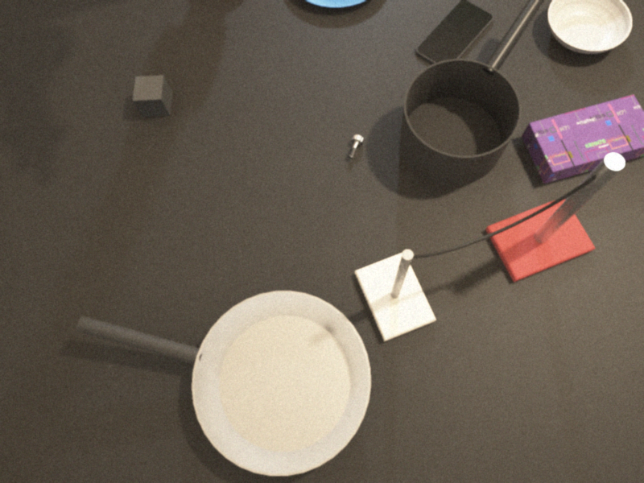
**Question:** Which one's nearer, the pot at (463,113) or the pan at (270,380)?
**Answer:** the pan

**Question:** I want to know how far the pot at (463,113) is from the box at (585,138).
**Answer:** about 0.190m

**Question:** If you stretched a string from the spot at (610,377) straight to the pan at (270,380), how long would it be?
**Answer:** about 0.470m

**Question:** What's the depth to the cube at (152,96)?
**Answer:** about 0.866m

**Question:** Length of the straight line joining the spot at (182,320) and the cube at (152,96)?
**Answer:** about 0.372m

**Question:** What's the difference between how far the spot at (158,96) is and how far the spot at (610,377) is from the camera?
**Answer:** about 0.139m

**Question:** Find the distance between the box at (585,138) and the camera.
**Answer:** about 0.808m

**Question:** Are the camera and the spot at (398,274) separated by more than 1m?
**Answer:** no

